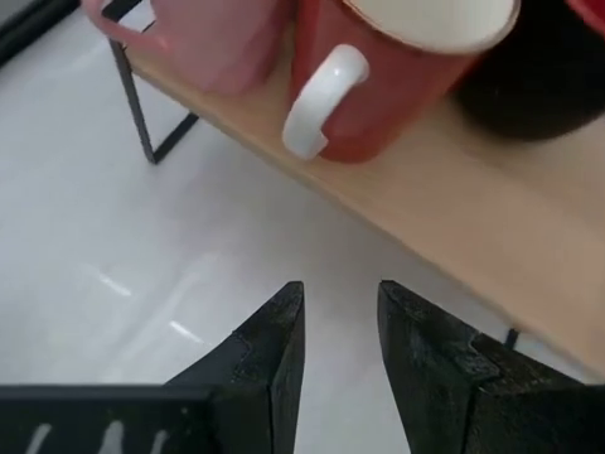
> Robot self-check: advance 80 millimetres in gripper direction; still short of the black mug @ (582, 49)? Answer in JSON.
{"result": true}
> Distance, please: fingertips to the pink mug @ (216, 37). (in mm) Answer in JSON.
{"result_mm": 165}
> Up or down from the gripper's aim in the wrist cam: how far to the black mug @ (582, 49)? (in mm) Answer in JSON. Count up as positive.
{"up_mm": 73}
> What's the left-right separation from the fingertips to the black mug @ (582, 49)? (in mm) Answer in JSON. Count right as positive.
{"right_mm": 135}
